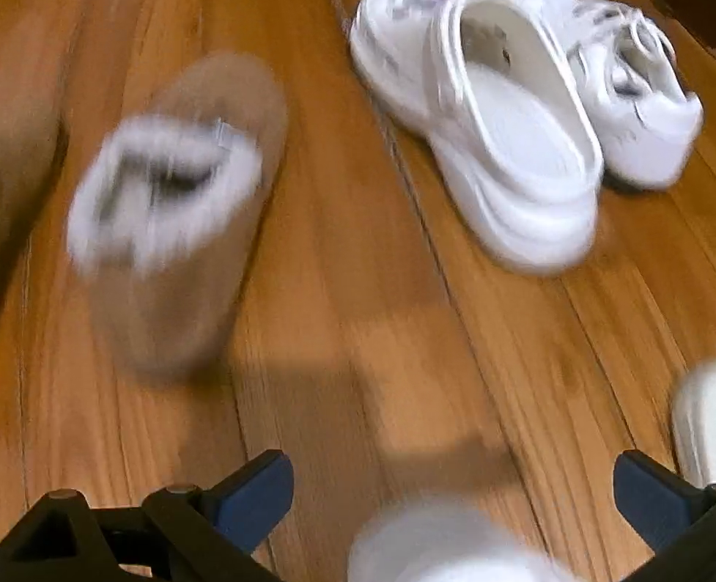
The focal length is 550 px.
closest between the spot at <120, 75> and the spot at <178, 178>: the spot at <178, 178>
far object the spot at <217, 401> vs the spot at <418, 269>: the spot at <418, 269>
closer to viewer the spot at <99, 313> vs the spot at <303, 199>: the spot at <99, 313>
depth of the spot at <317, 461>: 272 millimetres
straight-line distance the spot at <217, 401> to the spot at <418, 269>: 142 millimetres
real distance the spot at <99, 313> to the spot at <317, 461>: 134 millimetres
